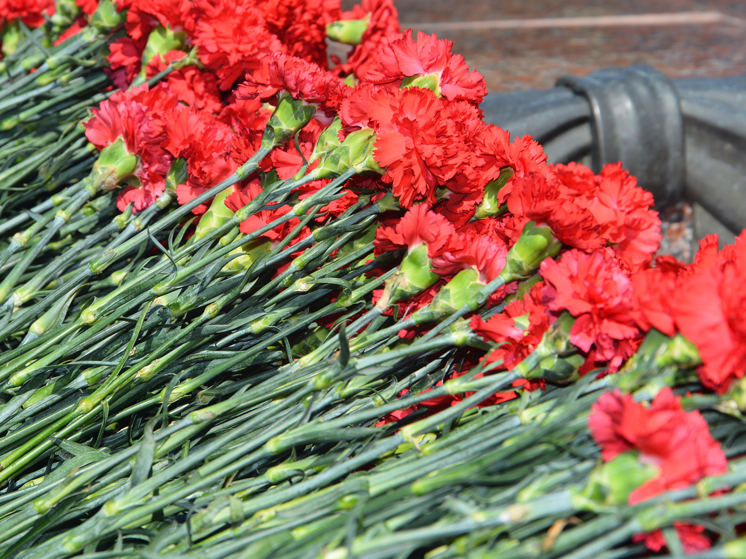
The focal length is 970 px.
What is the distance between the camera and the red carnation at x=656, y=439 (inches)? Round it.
It's 15 in away.
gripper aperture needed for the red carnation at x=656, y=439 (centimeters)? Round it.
Around 6 cm, I'd say.
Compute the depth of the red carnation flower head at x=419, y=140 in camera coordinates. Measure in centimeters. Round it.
It's roughly 48 cm from the lens.
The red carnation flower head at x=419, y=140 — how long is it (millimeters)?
close to 81 mm
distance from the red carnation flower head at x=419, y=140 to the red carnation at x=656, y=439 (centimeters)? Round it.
Straight line: 19 cm.
